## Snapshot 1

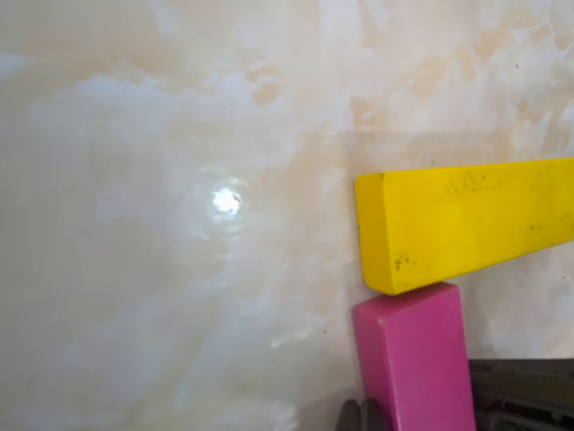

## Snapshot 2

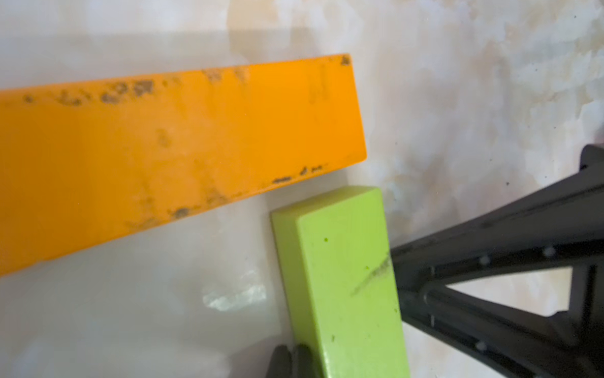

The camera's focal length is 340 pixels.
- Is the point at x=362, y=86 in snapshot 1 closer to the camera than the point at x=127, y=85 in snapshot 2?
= No.
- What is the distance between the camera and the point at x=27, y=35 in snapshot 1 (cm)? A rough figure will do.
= 7
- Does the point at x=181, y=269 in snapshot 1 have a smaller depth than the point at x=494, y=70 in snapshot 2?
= Yes.
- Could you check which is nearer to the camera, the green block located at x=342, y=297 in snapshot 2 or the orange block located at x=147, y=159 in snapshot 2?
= orange block
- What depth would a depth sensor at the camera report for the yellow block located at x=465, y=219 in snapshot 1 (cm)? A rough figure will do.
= 9
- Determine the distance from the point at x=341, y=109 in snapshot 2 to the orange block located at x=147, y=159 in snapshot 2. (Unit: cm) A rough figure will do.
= 5
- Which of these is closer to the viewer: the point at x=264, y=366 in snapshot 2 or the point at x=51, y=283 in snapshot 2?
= point at x=51, y=283 in snapshot 2
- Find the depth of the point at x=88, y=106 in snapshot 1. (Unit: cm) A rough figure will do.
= 8
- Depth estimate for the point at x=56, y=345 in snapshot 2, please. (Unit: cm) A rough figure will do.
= 7
